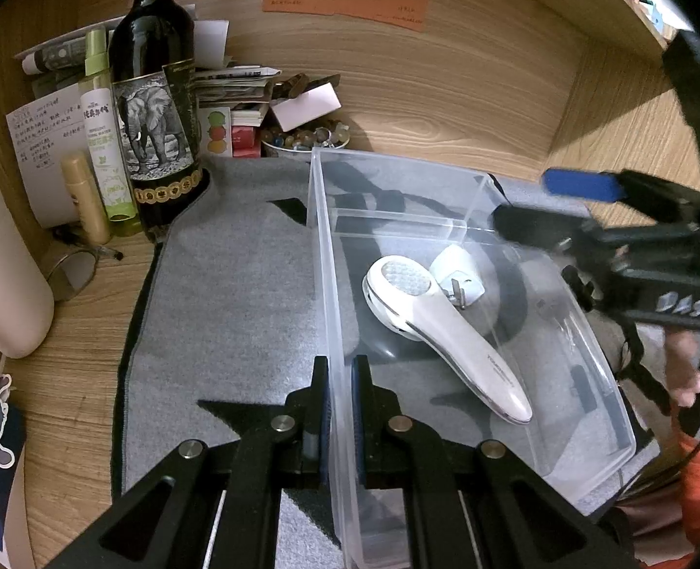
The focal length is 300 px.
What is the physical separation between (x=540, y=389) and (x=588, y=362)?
7.8 centimetres

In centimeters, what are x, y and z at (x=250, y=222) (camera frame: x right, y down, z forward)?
(-9.1, -5.7, 25.9)

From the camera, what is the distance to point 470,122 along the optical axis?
40.5cm

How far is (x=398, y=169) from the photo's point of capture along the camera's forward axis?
23.5 centimetres

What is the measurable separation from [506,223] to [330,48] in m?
0.338

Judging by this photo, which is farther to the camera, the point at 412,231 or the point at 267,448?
the point at 412,231

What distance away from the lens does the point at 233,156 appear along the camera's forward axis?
10.92 inches

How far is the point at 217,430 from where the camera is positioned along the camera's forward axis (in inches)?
5.59

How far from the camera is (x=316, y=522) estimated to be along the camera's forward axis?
0.119 metres

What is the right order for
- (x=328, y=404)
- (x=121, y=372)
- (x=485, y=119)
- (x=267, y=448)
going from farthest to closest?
(x=485, y=119), (x=121, y=372), (x=328, y=404), (x=267, y=448)

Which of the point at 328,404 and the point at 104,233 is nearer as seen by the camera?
the point at 328,404

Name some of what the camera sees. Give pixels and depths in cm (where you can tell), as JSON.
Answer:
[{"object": "dark wine bottle", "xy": [157, 101], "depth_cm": 14.9}, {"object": "green spray bottle", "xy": [103, 125]}, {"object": "clear plastic bin", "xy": [328, 277]}, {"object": "white plug adapter", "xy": [456, 274], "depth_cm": 21.0}]

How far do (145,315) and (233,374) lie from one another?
8.8cm

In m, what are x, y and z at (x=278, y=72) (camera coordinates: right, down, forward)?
(-0.069, -0.209, 0.235)

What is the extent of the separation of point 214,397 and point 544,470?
0.225 m

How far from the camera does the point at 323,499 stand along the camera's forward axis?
12.8 cm

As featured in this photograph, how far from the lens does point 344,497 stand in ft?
0.268

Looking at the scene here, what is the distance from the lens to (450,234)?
286mm
